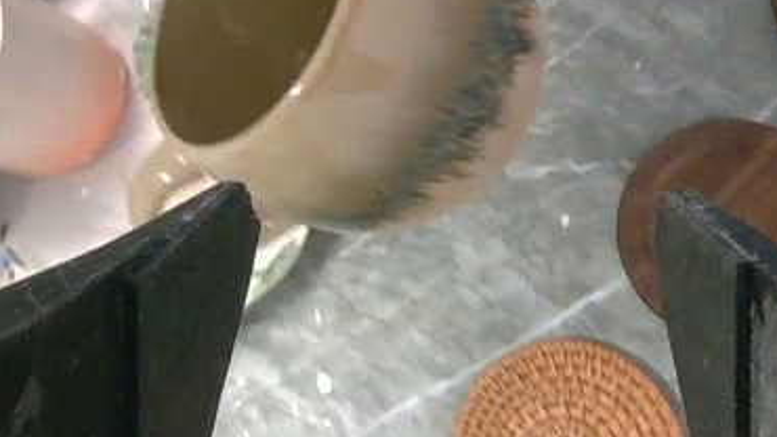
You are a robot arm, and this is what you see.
Query: Tap the pale pink ceramic mug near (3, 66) on its side farthest from the tan cup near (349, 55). Does it scoot left or right as the camera sees it?
Result: right
Query: Suppose the pale pink ceramic mug is pushed on its right side, camera view. Does it slide toward the tan cup?
Result: no
Query: Suppose a cable pulls the pale pink ceramic mug and the tan cup toward the lens at the same speed. Does the tan cup arrive first?
Result: yes
Query: Pulled directly away from the camera, would the pale pink ceramic mug lead the way ahead of the tan cup?
Result: yes
